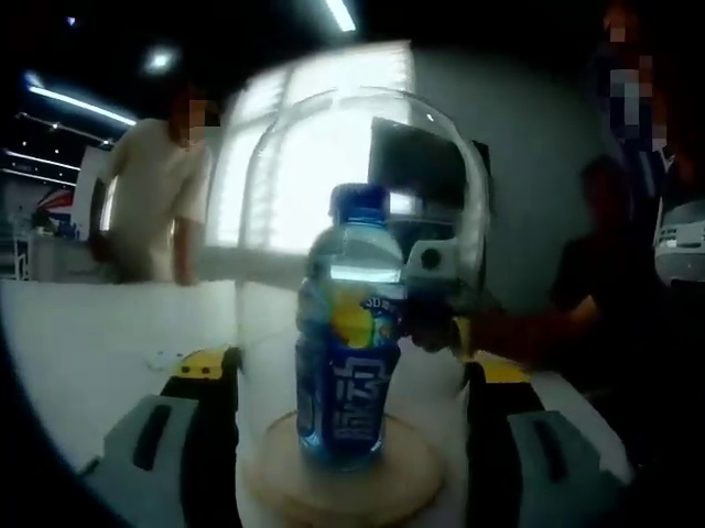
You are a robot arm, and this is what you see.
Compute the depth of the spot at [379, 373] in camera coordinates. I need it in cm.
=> 12.2 cm from the camera.
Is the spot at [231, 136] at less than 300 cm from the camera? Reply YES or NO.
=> YES.
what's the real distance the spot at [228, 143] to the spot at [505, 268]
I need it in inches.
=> I'd say 102.5 in.
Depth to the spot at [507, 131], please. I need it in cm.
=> It's about 108.0 cm away.
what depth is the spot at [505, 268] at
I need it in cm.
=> That's 106.2 cm.
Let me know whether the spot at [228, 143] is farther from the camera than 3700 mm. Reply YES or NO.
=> NO.
